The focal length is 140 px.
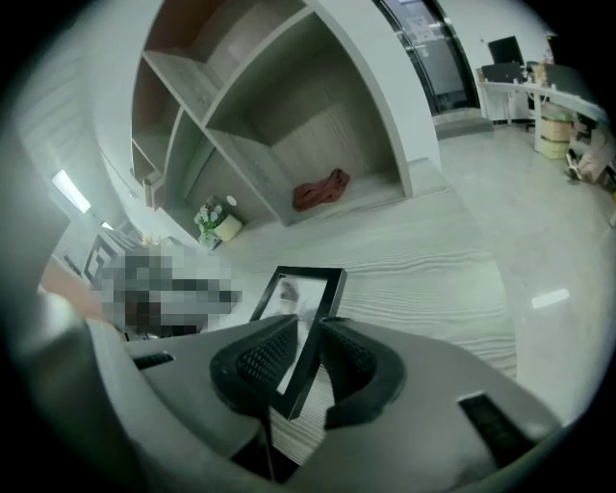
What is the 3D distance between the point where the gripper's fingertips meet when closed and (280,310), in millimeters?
74

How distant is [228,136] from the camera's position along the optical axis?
23.0 centimetres

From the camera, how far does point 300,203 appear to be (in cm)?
34.3

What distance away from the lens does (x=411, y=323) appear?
96 millimetres

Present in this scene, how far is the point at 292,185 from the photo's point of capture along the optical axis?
1.222 ft

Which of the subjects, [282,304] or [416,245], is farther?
[282,304]

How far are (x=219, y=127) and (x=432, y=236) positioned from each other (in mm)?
389

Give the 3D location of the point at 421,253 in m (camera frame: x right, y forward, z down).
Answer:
(0.119, 0.129, 0.011)

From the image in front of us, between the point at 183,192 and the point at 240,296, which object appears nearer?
the point at 240,296

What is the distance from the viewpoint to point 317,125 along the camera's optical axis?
0.26 meters

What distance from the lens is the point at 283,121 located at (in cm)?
26.9

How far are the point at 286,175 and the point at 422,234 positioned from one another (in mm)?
331

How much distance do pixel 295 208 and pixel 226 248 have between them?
351 millimetres

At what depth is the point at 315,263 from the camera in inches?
8.23

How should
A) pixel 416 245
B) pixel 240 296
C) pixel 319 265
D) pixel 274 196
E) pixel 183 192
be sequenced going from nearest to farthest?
pixel 416 245 < pixel 319 265 < pixel 240 296 < pixel 274 196 < pixel 183 192

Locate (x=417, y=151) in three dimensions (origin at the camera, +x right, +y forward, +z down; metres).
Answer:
(0.227, 0.228, -0.190)

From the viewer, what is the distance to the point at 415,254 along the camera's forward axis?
13.3 cm

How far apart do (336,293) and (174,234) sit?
183.4cm

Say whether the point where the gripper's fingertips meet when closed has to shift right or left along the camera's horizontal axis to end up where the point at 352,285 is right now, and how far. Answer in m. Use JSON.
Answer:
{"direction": "right", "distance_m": 0.057}

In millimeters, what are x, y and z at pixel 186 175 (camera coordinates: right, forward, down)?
(-513, 474, -286)

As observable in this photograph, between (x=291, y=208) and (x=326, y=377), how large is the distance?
33.4 centimetres

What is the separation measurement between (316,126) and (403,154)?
0.668 ft

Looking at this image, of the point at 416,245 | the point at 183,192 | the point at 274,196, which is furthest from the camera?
the point at 183,192

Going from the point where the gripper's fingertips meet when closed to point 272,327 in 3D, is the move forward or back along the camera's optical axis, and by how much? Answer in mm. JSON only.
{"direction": "back", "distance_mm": 26}

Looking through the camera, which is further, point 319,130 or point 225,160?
point 225,160

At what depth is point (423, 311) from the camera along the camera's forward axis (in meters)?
0.10

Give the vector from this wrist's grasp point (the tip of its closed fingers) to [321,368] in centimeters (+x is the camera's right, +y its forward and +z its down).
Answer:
(2.0, 0.2, 6.2)
